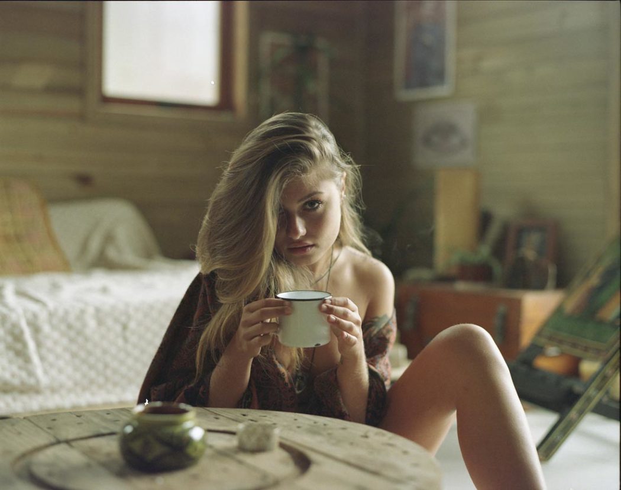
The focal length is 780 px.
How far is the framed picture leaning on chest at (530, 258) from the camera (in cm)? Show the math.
Endpoints: (530, 218), (530, 290)
Actual size ≈ 34.2 cm
Size in the image = 290 - 218 = 72 px
Distance = focal length × actual size / size in the image = 780 × 34.2 / 72 = 370.5 cm
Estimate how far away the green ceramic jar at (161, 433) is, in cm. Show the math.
Endpoints: (118, 437), (205, 437)
Actual size ≈ 10.3 cm
Size in the image = 205 - 118 = 87 px
Distance = focal length × actual size / size in the image = 780 × 10.3 / 87 = 92.3 cm
